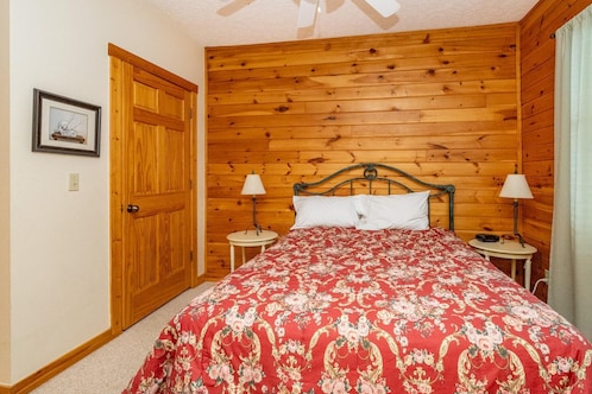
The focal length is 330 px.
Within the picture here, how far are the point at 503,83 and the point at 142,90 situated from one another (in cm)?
328

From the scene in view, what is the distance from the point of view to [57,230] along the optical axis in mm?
1995

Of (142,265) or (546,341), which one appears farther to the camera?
(142,265)

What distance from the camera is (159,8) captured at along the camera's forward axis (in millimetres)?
2737

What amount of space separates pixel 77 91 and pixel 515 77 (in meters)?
3.63

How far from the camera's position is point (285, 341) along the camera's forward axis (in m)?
1.21

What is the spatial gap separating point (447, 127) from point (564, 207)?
126cm

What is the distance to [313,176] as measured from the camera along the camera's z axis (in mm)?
3479

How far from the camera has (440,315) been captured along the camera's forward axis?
4.03ft

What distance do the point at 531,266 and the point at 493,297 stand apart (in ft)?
6.48

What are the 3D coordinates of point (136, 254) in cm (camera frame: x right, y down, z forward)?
(-128, 46, 268)

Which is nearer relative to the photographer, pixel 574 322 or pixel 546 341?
pixel 546 341

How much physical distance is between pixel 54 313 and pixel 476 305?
2.25 metres

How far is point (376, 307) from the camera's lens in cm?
129

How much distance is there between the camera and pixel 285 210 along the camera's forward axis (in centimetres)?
356

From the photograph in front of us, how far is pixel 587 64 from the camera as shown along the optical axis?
1985 millimetres

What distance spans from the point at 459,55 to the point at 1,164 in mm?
3643

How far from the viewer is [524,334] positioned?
3.70 ft

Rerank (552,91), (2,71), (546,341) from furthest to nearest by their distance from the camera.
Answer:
(552,91) → (2,71) → (546,341)

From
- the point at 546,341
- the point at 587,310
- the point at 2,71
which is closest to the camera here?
the point at 546,341

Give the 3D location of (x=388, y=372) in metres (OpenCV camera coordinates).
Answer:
(0.31, 0.58, 1.15)

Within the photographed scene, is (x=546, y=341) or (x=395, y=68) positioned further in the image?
(x=395, y=68)

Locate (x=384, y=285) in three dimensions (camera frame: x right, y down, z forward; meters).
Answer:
(0.40, 0.39, 1.52)
